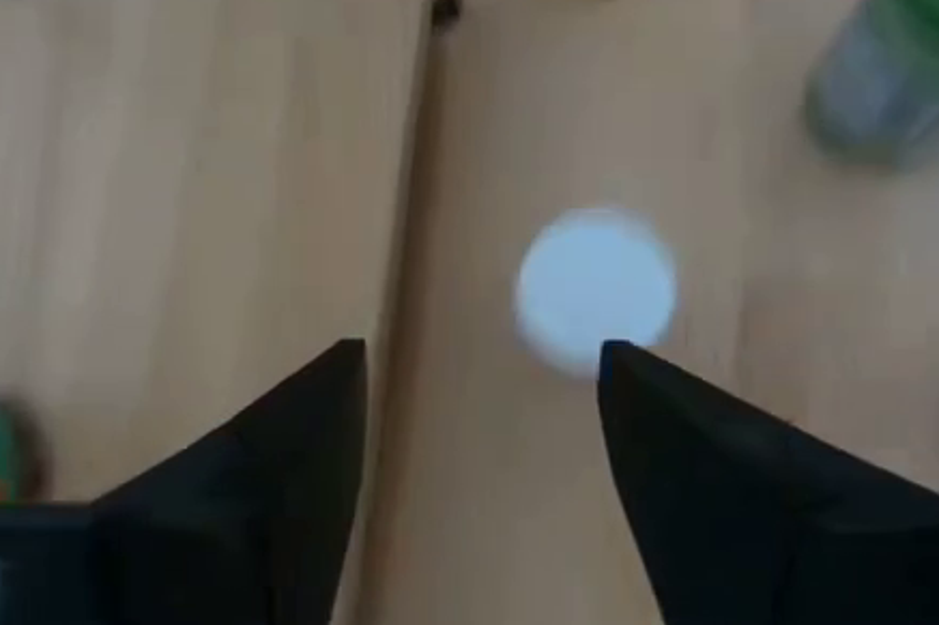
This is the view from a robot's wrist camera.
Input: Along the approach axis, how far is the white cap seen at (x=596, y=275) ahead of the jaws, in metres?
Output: 0.064 metres
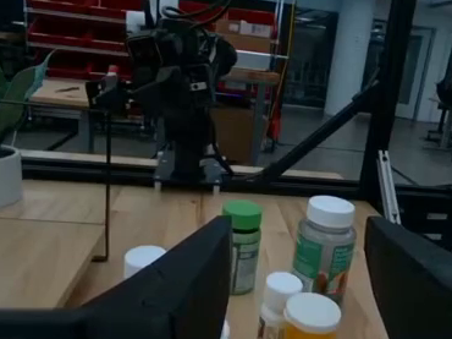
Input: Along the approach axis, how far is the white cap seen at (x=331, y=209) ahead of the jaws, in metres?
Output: 0.272 metres
